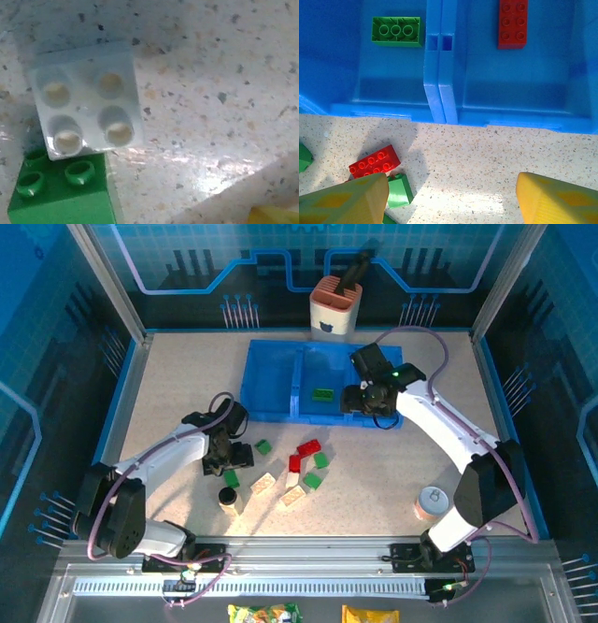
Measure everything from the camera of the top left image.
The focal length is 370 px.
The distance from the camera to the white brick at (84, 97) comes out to 11.0 cm.
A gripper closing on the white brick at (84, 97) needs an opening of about 3.1 cm.
